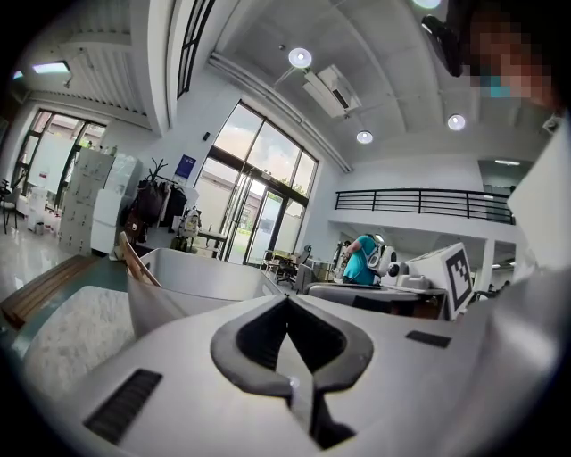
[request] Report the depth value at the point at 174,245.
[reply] 7.1 feet
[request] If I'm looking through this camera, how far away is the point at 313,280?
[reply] 5.8 feet
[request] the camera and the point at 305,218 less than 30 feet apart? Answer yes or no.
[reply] yes
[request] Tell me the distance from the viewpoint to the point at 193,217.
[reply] 7.5 feet
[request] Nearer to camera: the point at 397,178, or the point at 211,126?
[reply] the point at 211,126
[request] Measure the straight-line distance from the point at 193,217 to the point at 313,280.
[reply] 7.8 feet
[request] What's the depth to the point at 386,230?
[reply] 15.0 feet
